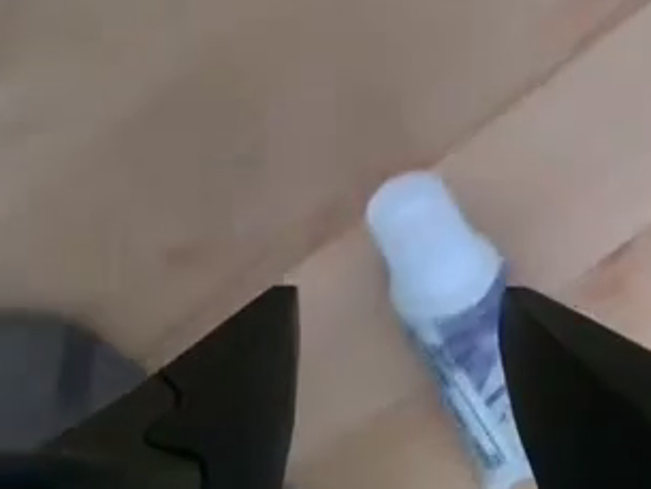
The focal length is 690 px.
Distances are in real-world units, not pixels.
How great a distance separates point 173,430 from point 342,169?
0.074 metres

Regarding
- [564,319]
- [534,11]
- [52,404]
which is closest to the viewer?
[564,319]

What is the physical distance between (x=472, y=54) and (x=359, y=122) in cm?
2.4

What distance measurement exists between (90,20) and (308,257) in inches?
2.34

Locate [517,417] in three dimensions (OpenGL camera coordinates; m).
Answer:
(0.028, -0.025, -0.100)

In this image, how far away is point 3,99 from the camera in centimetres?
11.2

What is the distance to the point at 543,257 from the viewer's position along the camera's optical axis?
5.88 inches

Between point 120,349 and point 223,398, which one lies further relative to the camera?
point 120,349

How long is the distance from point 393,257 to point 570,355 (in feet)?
0.202

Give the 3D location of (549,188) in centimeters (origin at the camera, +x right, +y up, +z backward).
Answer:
(4.6, 1.1, -14.0)

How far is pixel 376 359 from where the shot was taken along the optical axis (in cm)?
15.7

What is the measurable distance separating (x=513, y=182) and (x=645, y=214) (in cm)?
3.4

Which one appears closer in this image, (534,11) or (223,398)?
(223,398)

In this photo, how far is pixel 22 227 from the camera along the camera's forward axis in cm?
12.5

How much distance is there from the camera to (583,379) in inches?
3.03

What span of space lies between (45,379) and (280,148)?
66 millimetres

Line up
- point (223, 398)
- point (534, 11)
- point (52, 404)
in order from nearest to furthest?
point (223, 398) → point (534, 11) → point (52, 404)

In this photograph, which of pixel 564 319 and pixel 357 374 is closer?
pixel 564 319

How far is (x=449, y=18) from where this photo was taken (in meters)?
0.117

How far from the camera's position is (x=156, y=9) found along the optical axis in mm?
108

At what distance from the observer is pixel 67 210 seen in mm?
125

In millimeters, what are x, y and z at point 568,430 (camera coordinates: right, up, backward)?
(29, -22, -82)

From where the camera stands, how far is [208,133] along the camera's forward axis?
12.1cm
